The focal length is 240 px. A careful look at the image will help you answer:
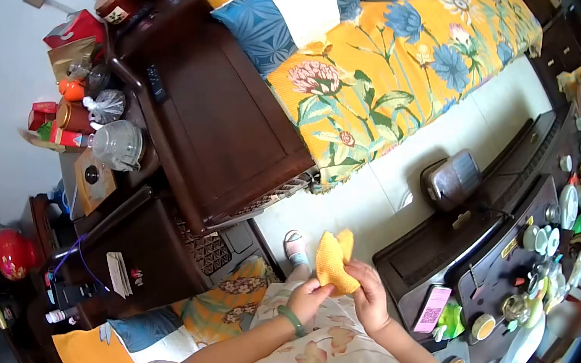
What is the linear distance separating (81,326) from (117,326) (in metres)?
0.172

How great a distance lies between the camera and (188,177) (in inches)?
21.59

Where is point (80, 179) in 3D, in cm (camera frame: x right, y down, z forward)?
(-75.3, -0.4, 59.8)

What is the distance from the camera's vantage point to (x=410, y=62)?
696mm

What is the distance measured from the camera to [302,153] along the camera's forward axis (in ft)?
1.652

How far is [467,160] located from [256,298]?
3.507 feet

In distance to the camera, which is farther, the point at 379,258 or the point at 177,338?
the point at 379,258

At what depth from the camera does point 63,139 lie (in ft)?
1.839

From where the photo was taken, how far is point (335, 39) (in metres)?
0.736

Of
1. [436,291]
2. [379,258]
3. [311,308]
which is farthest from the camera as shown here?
[379,258]

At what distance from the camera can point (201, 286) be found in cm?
54.8

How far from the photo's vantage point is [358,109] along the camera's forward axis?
0.721 meters

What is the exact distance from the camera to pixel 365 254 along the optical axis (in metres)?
1.088

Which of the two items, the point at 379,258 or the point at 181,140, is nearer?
the point at 181,140

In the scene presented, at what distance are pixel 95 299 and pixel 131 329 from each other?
18.2 cm

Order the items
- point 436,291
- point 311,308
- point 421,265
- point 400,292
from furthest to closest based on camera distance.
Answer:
1. point 421,265
2. point 400,292
3. point 436,291
4. point 311,308

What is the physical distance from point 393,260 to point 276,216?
594mm

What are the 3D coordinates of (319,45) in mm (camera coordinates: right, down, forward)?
(118, -488, 749)

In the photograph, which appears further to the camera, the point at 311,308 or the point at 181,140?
the point at 181,140

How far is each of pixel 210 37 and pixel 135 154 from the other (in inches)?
15.23

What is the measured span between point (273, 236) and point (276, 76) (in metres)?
0.733

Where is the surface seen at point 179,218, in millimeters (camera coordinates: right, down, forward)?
(-307, 105, 597)

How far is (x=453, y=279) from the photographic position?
0.535m
